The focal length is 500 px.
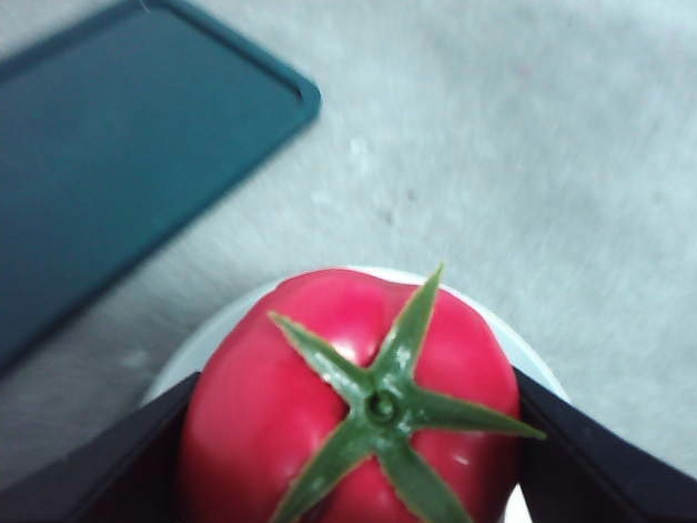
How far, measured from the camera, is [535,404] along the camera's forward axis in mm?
100

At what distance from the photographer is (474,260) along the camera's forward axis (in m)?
0.28

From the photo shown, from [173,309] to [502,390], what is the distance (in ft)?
0.59

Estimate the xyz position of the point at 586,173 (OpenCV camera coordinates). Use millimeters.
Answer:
(157, -58, 332)

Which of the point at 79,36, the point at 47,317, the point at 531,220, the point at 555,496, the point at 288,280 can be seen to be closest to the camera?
the point at 555,496

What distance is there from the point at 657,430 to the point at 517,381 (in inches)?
7.31

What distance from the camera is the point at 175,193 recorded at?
273 millimetres

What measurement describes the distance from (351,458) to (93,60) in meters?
0.32

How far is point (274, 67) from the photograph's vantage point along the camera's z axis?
1.090 feet

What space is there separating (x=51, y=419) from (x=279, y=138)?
18.6 cm

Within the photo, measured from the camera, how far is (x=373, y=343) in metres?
0.10

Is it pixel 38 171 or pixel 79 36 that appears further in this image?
pixel 79 36

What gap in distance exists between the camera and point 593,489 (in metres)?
0.08

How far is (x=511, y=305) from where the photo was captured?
0.27 m

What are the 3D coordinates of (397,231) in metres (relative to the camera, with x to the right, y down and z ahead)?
(0.028, -0.017, 0.285)

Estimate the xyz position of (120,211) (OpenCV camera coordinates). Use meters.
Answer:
(-0.117, -0.026, 0.262)

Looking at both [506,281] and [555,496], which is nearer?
[555,496]

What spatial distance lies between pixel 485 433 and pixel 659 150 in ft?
1.11

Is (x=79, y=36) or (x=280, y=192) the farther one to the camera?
(x=79, y=36)

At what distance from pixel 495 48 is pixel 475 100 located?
0.220 feet

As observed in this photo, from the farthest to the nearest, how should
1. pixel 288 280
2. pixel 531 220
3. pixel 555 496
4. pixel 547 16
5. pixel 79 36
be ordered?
pixel 547 16
pixel 79 36
pixel 531 220
pixel 288 280
pixel 555 496

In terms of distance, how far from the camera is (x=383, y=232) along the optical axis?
28.3 centimetres

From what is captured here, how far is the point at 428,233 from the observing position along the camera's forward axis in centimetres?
28.7
